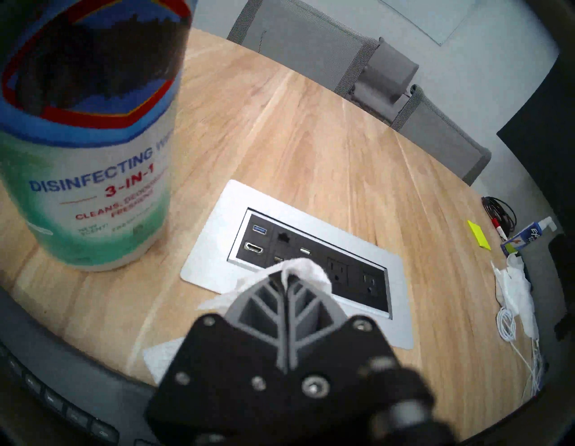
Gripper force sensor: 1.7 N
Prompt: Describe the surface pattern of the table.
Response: The table has a light brown wood-grain pattern.

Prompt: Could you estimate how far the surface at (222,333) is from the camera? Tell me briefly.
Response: The surface at (222,333) sits about 2.5 in away.

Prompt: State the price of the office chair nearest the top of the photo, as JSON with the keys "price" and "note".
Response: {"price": null, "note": "The price of the chair can't be told from the photo."}

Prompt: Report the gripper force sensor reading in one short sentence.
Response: The gripper force sensor reads 1.7 N.

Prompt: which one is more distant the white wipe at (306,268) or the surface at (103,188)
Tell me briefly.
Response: The white wipe at (306,268), it's more distant.

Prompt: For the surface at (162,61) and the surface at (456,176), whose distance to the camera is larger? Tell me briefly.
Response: Farther: the surface at (456,176)

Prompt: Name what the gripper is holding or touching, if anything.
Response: A thin white wipe or tissue

